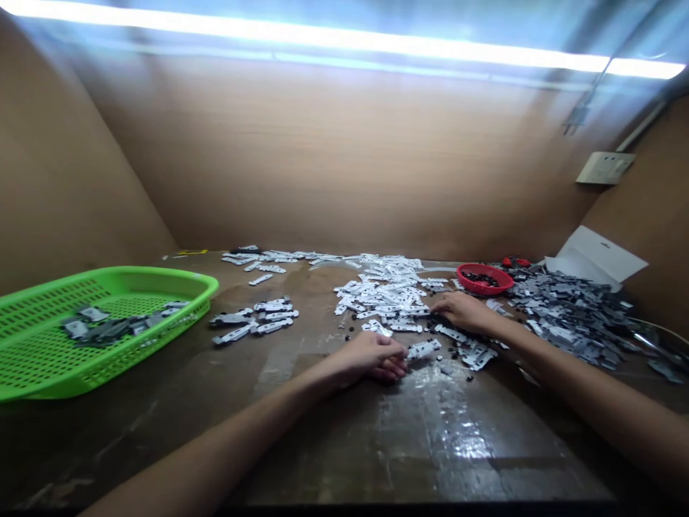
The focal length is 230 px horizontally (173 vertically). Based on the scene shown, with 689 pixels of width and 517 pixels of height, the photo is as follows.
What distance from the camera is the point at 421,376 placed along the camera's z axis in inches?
13.06

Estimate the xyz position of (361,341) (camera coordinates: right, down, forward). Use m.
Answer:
(0.027, 0.157, 0.325)

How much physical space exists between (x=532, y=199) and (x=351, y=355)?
66.7 centimetres

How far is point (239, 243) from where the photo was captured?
775 mm

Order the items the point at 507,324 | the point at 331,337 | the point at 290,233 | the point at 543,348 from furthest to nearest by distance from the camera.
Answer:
the point at 290,233 > the point at 331,337 > the point at 507,324 > the point at 543,348

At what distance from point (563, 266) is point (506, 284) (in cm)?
25.6

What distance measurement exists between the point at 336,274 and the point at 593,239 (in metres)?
0.723

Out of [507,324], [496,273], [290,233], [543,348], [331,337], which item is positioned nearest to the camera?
[543,348]

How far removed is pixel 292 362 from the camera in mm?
380

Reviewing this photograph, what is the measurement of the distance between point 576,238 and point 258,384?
885 millimetres

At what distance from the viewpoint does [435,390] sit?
0.309 meters

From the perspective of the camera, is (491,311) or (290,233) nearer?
(491,311)

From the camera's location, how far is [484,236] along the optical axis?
0.613m

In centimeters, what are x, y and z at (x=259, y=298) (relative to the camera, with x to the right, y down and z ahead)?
(-18.1, 11.7, 54.8)

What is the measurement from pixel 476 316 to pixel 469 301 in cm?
3.5

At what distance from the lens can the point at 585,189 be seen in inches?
18.87

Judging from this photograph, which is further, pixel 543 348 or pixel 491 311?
pixel 491 311

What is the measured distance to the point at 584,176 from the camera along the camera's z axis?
44.3 cm

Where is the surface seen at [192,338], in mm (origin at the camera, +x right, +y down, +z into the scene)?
(-257, 184, 456)

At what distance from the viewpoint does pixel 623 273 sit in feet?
1.366

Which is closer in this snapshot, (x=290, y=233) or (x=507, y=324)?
(x=507, y=324)

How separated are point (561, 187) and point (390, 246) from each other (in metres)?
0.508

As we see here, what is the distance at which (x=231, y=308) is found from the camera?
0.516 metres
